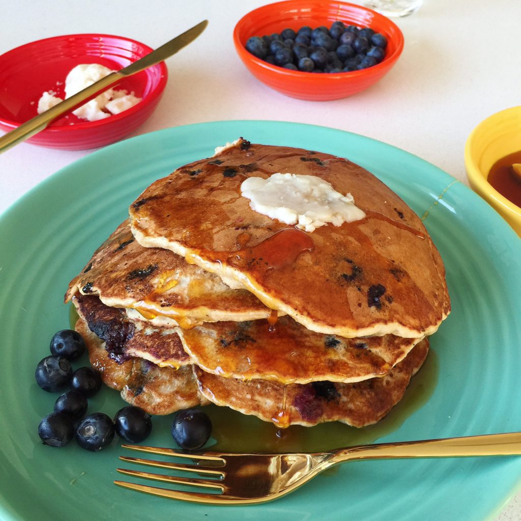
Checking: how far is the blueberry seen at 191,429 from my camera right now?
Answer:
~271 millimetres
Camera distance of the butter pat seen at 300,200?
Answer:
~283 millimetres
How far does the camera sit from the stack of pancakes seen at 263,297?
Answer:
~256 millimetres
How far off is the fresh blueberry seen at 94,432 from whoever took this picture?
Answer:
~267 millimetres
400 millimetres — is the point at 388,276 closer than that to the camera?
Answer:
yes
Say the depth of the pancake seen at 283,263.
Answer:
~261 millimetres
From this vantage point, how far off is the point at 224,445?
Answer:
~277 millimetres
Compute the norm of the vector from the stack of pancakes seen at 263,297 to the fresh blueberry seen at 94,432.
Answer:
~76 millimetres
